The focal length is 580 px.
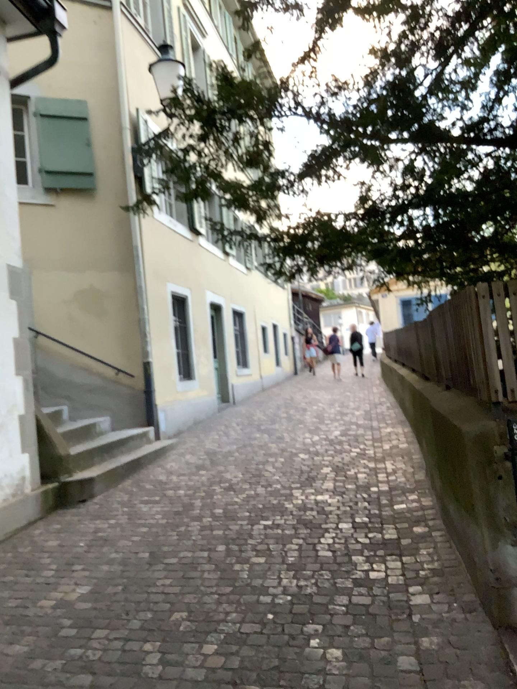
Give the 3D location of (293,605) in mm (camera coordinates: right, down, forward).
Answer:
(188, 1396, 2998)

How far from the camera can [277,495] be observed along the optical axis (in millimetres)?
4906

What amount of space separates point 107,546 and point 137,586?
0.72 meters

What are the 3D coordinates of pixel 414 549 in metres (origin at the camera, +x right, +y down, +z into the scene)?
(0.96, 1.30, 3.53)

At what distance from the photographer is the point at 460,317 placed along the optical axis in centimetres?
299

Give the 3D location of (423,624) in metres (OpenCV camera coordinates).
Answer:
(0.77, 1.34, 2.69)

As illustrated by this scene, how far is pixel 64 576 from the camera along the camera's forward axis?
3.55m

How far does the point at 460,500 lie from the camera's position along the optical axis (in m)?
2.88

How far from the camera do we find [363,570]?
3330mm

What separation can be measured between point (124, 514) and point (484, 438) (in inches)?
119

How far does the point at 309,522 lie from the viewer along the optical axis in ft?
13.8

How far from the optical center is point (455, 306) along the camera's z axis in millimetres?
2980

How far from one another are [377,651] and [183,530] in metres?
1.97

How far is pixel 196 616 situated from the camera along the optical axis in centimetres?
295

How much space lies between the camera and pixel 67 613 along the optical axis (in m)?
3.09
